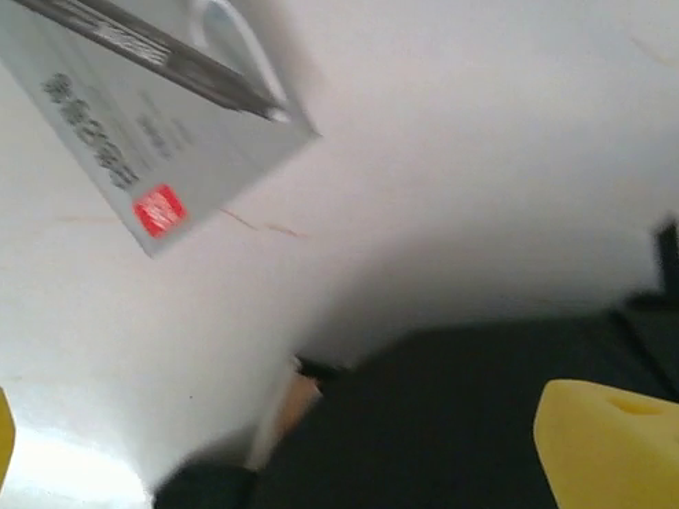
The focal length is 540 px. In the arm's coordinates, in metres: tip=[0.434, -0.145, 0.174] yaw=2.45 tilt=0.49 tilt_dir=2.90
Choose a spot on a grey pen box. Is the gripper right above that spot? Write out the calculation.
Grey pen box: at (168, 118)
Going straight down, the gripper lands at: (133, 237)
Error right in the picture ≈ 0.015 m
Error up in the picture ≈ 0.041 m
Picture right, in the arm's axes = (cos(yaw), sin(yaw)) = (cos(2.45), sin(2.45)) = (-0.770, 0.638)
Picture up, in the arm's axes = (-sin(yaw), cos(yaw)) = (-0.638, -0.770)
Move = error right · picture right + error up · picture up = 0.015 · (-0.770, 0.638) + 0.041 · (-0.638, -0.770) = (-0.038, -0.022) m
Target = tip + move = (0.434, -0.145) + (-0.038, -0.022) = (0.396, -0.167) m
Length of the move = √((-0.038)² + (-0.022)²) = 0.044 m
Lined up (within 0.02 m)? 0.044 ≥ 0.02, so no
